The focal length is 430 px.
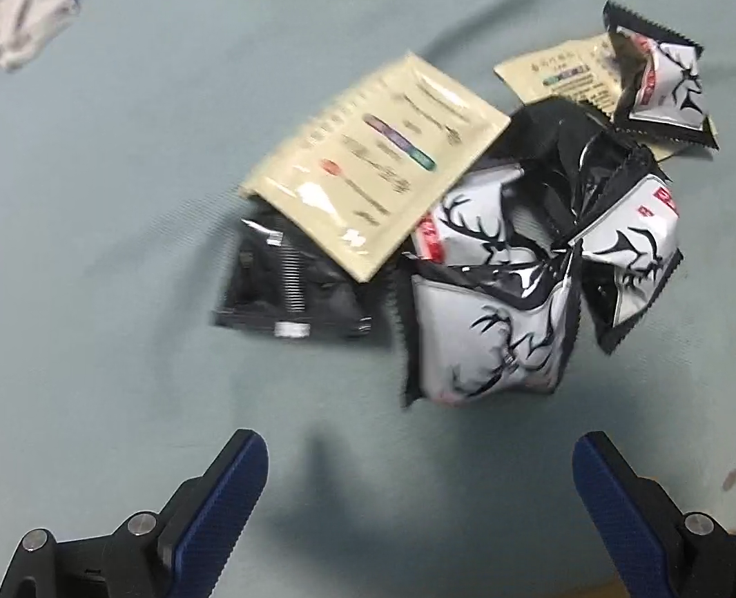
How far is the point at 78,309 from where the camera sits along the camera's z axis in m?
0.175

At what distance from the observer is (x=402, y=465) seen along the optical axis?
0.139 meters

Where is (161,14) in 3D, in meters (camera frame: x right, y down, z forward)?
(-0.152, -0.199, 0.226)

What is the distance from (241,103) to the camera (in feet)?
0.609

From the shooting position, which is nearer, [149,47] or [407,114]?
[407,114]

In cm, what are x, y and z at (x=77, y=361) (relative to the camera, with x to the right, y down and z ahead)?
(-14.0, 2.7, 16.9)

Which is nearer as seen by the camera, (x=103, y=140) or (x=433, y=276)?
(x=433, y=276)

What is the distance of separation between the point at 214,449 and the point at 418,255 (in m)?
0.105

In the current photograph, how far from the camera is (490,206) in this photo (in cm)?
12.8

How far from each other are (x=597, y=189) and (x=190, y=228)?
0.519 ft

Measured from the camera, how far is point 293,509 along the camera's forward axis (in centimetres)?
14.0

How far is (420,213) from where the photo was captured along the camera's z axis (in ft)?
0.421

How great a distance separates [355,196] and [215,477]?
0.290 feet

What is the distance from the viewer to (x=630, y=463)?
0.414ft

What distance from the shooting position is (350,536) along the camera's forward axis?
13.5 centimetres

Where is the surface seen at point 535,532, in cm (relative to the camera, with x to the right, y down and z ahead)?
(5.7, 8.3, 12.7)

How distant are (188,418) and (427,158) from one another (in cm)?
13.0

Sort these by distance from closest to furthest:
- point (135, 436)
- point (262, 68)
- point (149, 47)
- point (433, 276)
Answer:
point (433, 276) → point (135, 436) → point (262, 68) → point (149, 47)

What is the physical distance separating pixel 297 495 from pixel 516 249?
113mm

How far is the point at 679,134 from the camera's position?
138 mm

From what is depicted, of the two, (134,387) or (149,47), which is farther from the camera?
(149,47)

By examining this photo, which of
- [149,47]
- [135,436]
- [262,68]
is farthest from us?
[149,47]

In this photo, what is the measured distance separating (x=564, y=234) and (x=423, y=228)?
0.044 m
